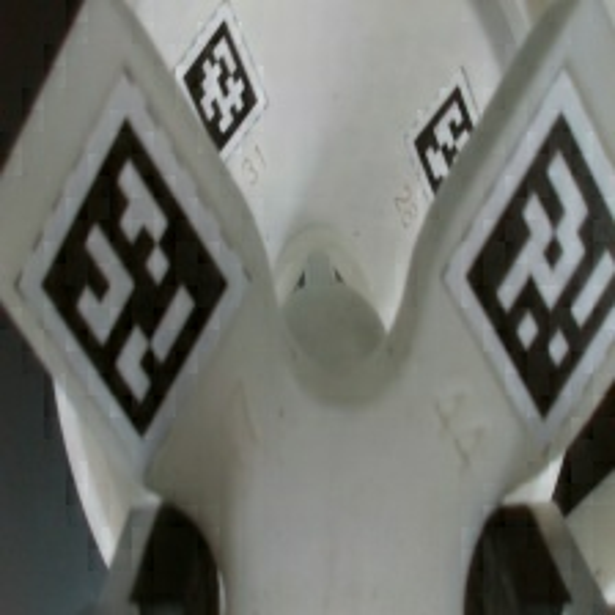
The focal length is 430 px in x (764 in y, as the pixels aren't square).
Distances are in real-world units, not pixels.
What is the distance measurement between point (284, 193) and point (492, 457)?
114 mm

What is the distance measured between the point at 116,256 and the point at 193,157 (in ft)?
0.044

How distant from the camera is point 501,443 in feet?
0.227

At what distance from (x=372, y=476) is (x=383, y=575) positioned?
0.035 feet

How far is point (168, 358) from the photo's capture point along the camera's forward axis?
0.064 metres

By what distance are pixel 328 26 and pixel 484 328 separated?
11.5 cm

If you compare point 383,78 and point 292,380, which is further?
point 383,78

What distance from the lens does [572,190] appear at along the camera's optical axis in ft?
0.201

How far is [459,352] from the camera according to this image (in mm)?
66

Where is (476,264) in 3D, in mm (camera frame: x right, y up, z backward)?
(24, 3, -63)

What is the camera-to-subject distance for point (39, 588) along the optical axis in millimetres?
195

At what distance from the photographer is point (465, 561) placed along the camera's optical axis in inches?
2.93

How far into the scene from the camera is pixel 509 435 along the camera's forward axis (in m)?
0.069

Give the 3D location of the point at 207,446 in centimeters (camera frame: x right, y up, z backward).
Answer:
(-1.6, -1.3, -6.8)

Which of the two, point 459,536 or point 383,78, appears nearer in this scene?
point 459,536

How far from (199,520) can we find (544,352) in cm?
5.7

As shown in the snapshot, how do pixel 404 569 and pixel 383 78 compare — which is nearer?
pixel 404 569

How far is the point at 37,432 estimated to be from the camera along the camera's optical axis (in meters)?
0.184

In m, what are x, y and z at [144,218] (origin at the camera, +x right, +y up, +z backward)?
(-0.023, 0.007, -0.060)

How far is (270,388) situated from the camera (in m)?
0.068
